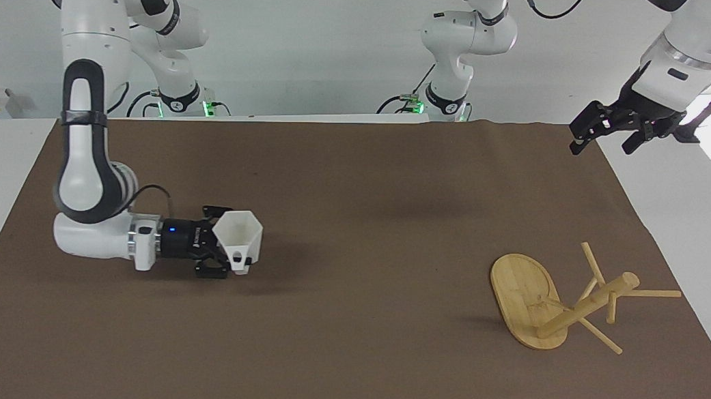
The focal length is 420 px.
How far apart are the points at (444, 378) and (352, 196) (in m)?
0.476
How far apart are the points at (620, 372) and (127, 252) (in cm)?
98.9
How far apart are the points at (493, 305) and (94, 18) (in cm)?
94.9
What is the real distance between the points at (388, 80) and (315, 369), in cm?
142.5
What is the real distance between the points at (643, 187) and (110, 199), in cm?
130.8
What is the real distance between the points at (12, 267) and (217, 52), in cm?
114.8
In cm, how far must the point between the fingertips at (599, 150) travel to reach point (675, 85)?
20.6
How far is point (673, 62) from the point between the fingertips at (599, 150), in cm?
20.6
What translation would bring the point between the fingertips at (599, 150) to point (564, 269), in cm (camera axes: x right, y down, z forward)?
10.7, 24.3, 27.2
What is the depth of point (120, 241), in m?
0.735
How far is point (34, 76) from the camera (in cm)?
178.9
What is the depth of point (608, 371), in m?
0.847
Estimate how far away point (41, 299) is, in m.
0.908
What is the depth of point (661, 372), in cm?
85.1
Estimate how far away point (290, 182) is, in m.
1.113
